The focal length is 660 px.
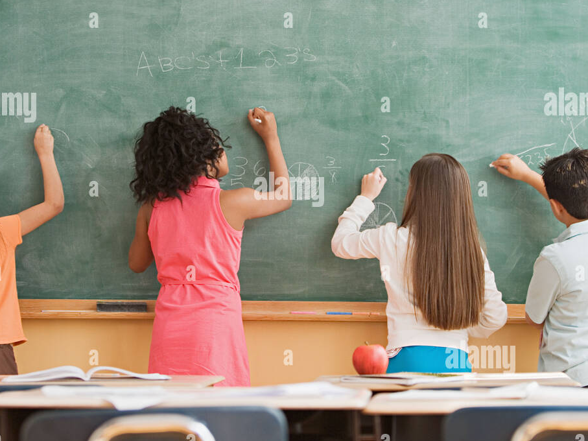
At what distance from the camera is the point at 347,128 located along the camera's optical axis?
2.89 metres

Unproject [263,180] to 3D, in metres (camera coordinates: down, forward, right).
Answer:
(-0.17, 2.87, -0.13)

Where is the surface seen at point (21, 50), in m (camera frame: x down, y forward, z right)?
(-0.76, 2.92, -1.21)

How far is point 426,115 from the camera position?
9.50 feet

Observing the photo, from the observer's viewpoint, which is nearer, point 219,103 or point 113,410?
point 113,410

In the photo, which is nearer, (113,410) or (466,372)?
(113,410)

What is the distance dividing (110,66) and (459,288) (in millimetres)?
1775

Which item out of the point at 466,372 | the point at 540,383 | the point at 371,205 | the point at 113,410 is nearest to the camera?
the point at 113,410

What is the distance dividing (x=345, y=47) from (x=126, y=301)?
1.46 m

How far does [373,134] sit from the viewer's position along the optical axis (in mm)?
2893

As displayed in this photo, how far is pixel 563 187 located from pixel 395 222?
694 mm

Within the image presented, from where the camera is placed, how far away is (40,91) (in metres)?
2.92

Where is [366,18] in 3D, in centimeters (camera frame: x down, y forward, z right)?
(-89, 290, 32)

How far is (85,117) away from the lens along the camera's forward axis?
2909 millimetres

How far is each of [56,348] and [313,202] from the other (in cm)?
130

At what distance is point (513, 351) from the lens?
286 centimetres

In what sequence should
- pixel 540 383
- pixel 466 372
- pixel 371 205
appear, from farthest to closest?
pixel 371 205
pixel 466 372
pixel 540 383

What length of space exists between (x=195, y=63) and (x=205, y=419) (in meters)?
1.97

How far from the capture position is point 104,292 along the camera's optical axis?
288 cm

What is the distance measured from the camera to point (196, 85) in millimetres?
2905

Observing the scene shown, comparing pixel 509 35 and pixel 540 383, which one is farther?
pixel 509 35

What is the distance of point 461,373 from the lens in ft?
6.63

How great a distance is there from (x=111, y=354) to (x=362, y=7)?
188cm
